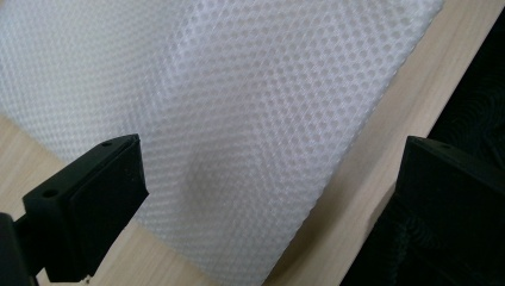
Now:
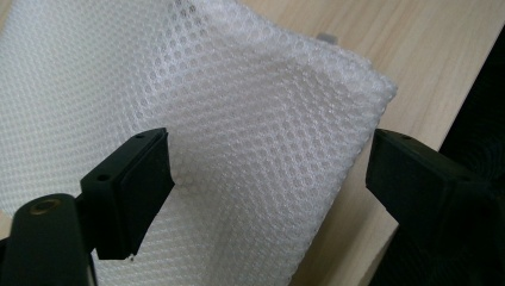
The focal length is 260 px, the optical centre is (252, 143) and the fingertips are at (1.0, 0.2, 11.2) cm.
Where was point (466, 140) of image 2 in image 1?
[473, 90]
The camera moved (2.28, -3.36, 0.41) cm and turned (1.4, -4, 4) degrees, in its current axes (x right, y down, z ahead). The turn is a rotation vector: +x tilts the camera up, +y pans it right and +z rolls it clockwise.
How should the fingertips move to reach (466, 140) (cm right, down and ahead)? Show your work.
In image 1: (473, 90)
Lens distortion: small
Corrected for the turn = (473, 90) rotated by (-1.4, 4, -4) degrees = (500, 77)
Parallax in y = 77 − 140 = -63 px
Pixels from centre = 77 − 143 = -66 px
Depth = (focal length × move down − pixels from centre × move ahead) ÷ parallax = (260 × (-3.36) − (-66) × 0.41) ÷ (-63) = (-873.6 − (-27.06)) ÷ (-63) = -846.54 ÷ (-63) = 13.4 cm
Right of the camera ≈ 11.2 cm
Down from the camera ≈ -0.2 cm
From the fingertips = (right, down, depth) − fingertips = (11.2, -0.2, 13.4) − (1.0, 0.2, 11.2) = (10.2, -0.4, 2.2) cm
Would the fingertips close on that exact spot? no
